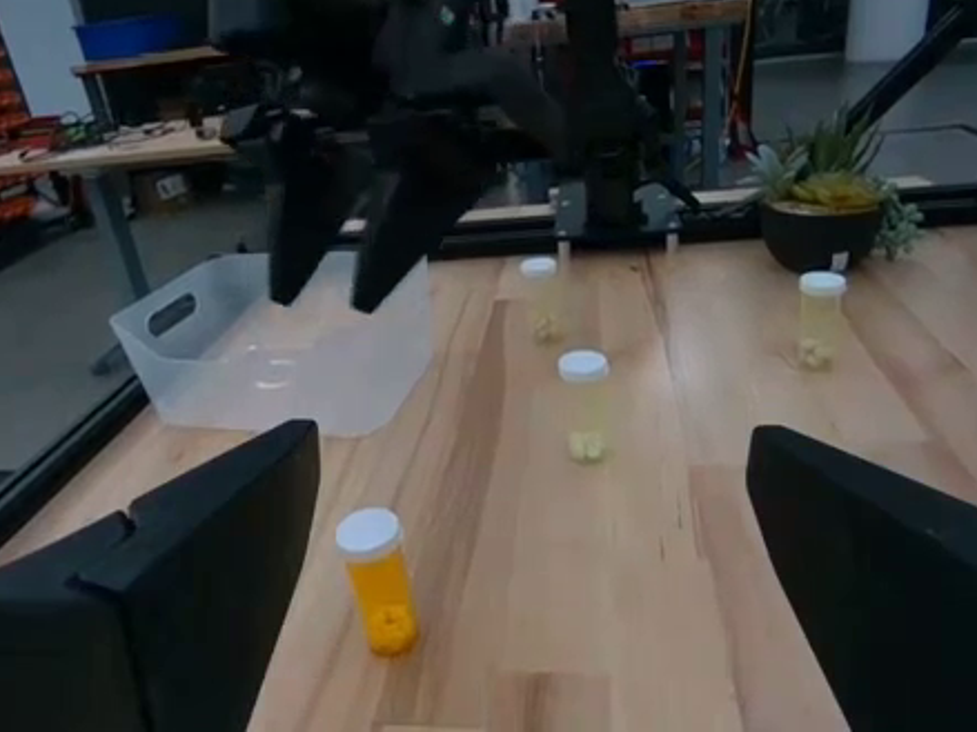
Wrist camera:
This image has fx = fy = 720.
Hey, how wide's the orange bottle?
=> 1 inch.
Tell me how far into the scene the orange bottle sits, measured from the camera.
=> 11 inches.
